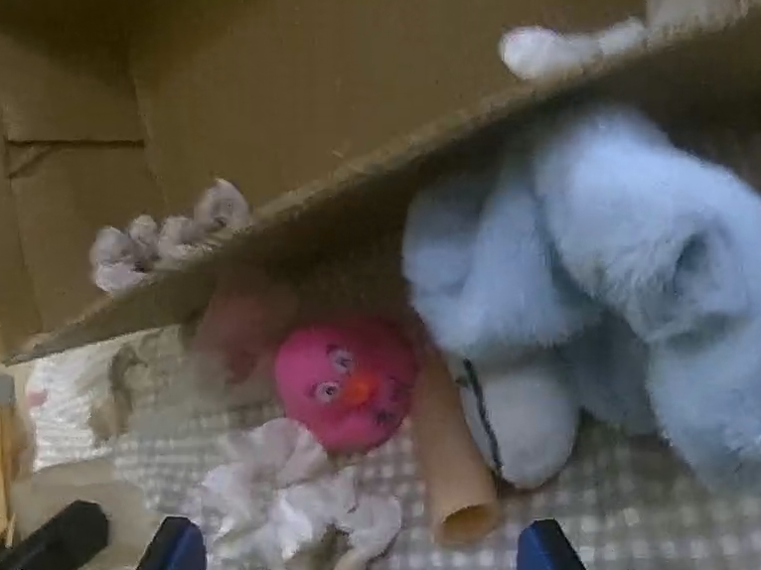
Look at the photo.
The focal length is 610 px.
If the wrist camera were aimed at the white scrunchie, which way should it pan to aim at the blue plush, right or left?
right

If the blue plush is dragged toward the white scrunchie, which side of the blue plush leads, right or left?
left

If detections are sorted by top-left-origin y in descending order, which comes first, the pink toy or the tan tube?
the tan tube

